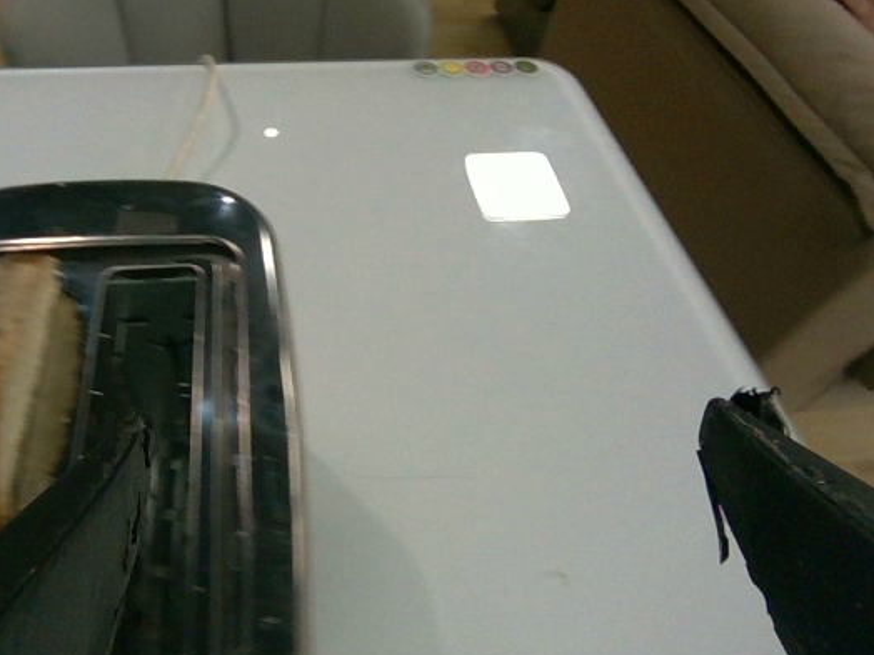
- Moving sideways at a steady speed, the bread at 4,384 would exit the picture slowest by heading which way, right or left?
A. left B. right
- B
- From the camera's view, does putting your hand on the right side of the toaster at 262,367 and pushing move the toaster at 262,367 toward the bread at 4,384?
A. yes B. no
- A
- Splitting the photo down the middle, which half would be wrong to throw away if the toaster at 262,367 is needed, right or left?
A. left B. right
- A
